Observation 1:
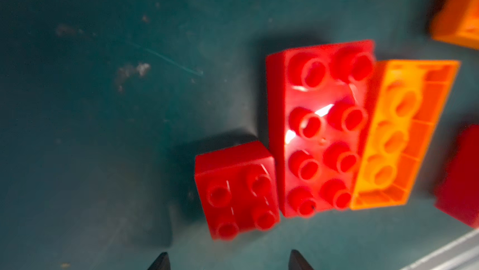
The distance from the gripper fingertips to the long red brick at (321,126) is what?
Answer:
Estimated at 7.1 cm.
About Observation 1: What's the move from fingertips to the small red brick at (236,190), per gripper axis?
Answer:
It needs 0.3 cm to the right, 3.8 cm up and 0.2 cm back.
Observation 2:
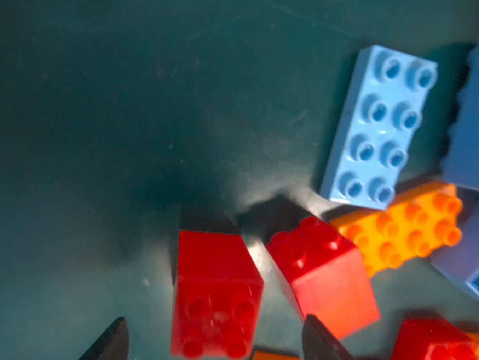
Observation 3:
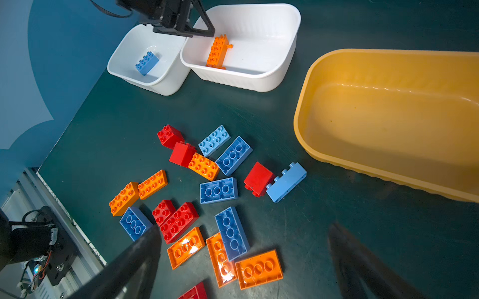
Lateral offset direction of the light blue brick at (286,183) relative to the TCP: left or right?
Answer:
Right, that's it.
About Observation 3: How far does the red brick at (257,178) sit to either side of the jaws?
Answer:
Should be 3.0 cm to the right.
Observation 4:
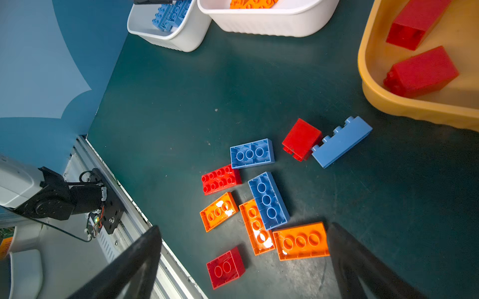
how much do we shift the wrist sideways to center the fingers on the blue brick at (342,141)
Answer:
It's 11.7 cm to the right.
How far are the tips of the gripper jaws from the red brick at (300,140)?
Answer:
15.4 cm, roughly.
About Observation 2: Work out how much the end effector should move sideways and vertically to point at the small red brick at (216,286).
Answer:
About 0.0 cm to the right and 1.7 cm up.
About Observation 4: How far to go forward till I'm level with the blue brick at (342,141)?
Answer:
11.2 cm from the fingertips.
